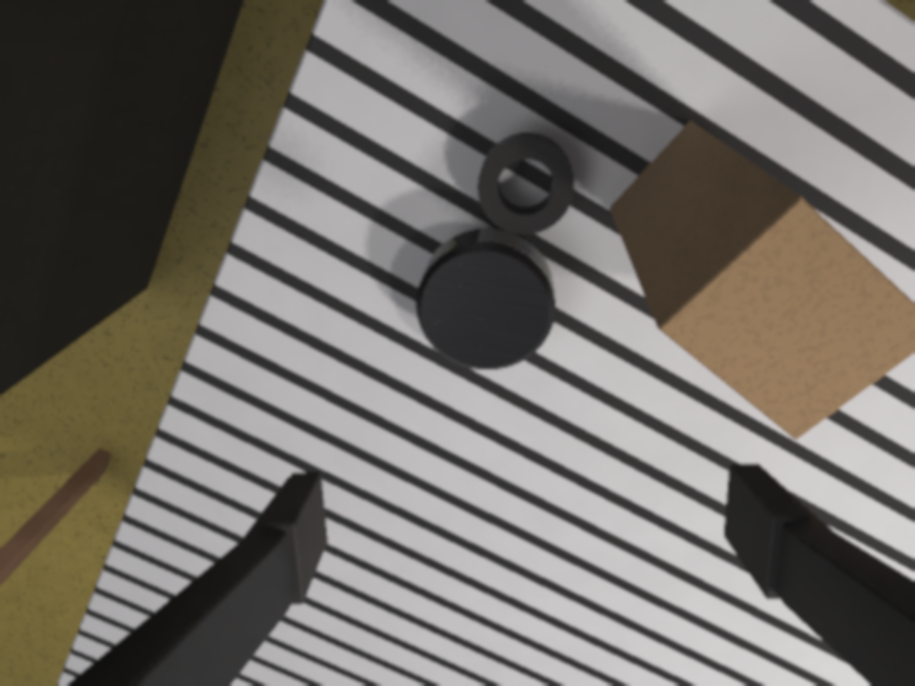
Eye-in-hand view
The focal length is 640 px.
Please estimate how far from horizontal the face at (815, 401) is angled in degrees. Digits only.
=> 0
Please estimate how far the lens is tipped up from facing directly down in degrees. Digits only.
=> 28
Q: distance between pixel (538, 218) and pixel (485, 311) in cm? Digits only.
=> 6.3
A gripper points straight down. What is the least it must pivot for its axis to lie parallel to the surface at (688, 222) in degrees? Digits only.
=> 0
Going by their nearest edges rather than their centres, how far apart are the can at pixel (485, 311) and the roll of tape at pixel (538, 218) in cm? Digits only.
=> 0.4
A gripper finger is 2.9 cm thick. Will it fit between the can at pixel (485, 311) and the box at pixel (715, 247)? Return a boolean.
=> True
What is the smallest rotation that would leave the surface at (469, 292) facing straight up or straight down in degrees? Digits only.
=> 0
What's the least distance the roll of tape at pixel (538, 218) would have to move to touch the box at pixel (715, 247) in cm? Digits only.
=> 2.5
